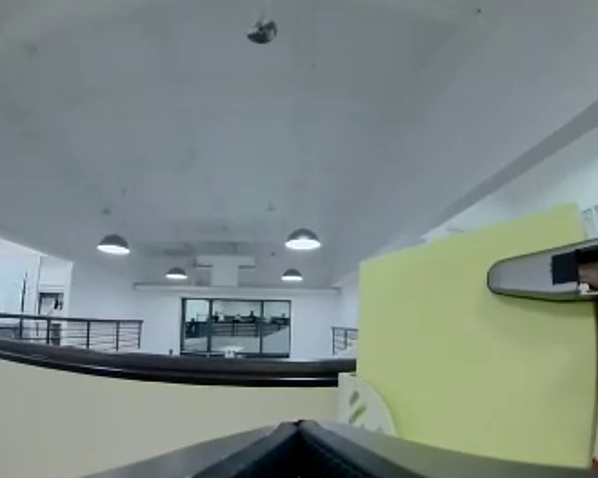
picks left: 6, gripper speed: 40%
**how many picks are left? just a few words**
6 picks left

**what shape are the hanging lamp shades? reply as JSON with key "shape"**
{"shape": "dome"}

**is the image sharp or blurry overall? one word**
blurry

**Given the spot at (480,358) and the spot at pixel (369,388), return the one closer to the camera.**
Going with the spot at (480,358).

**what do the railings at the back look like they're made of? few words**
dark-painted metal

